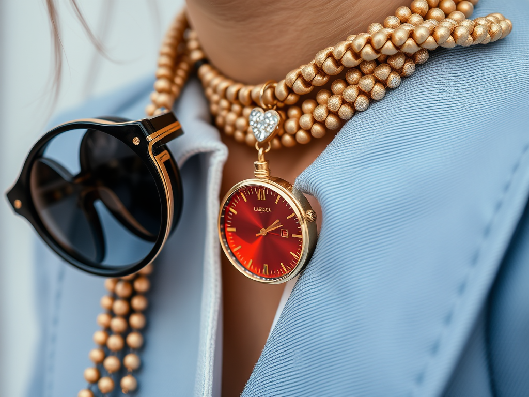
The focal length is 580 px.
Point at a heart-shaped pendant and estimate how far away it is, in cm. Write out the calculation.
Pixel: (263, 123)
Edges: (263, 110), (263, 141)
Span in pixels = 141 - 110 = 31 px
Physical span: about 1.3 cm
Depth = focal length * physical span / span in pixels = 580 * 1.3 / 31 = 24.3 cm
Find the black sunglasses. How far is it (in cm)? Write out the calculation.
Pixel: (104, 191)
Edges: (26, 218), (176, 166)
Span in pixels = sqrt((176 - 26)^2 + (218 - 166)^2) = 159 px
Physical span: about 8.0 cm
Depth = focal length * physical span / span in pixels = 580 * 8.0 / 159 = 29.2 cm
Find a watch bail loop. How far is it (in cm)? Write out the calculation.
Pixel: (262, 162)
Edges: (261, 177), (262, 147)
Span in pixels = sqrt((262 - 261)^2 + (177 - 147)^2) = 30 px
Physical span: about 1.2 cm
Depth = focal length * physical span / span in pixels = 580 * 1.2 / 30 = 23.2 cm
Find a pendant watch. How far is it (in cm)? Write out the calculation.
Pixel: (267, 216)
Edges: (264, 85), (271, 283)
Span in pixels = sqrt((271 - 264)^2 + (283 - 85)^2) = 198 px
Physical span: about 8.1 cm
Depth = focal length * physical span / span in pixels = 580 * 8.1 / 198 = 23.7 cm
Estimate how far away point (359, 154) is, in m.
0.214
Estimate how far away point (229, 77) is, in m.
0.280
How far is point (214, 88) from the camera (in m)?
0.280
